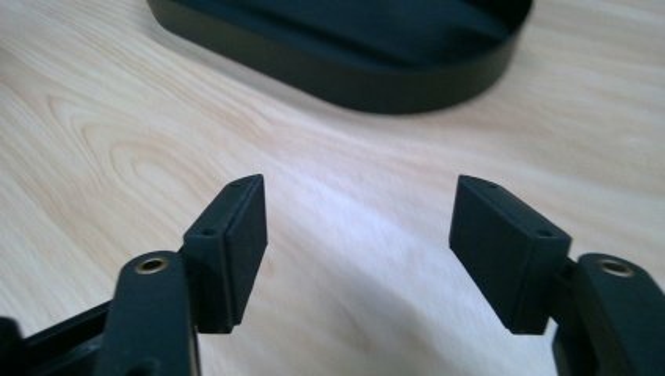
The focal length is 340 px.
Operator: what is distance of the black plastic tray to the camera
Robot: The black plastic tray is at a depth of 21.5 centimeters.
